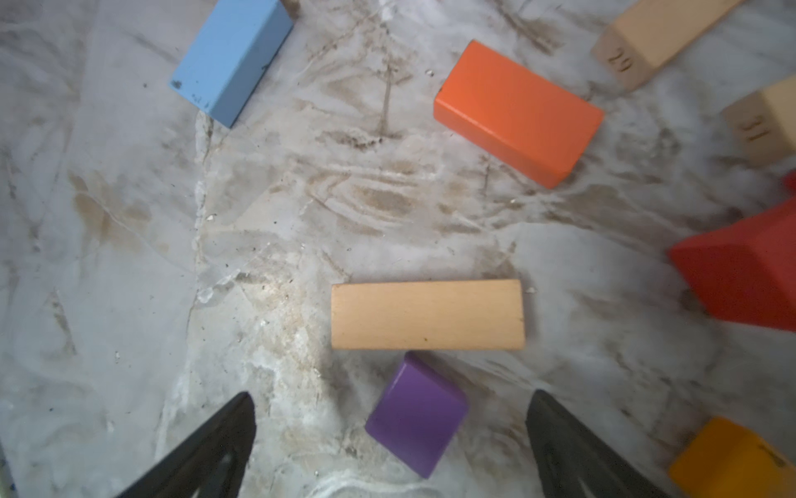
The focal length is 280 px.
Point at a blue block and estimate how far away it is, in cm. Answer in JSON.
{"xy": [244, 32], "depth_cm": 13.0}
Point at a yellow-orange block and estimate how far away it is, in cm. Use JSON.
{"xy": [709, 474], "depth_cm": 9.5}
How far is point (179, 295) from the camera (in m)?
0.140
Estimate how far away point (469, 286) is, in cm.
10.8
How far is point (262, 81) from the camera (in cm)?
14.4
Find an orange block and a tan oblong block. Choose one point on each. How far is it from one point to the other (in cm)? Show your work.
Orange block: pixel (535, 125), depth: about 10.9 cm
Tan oblong block: pixel (407, 315), depth: about 11.1 cm
Gap across the image: about 8.6 cm
Depth gap = 11.1 - 10.9 = 0.2 cm
Total distance = sqrt(gap across the image^2 + depth gap^2) = sqrt(8.6^2 + 0.2^2) = 8.6 cm
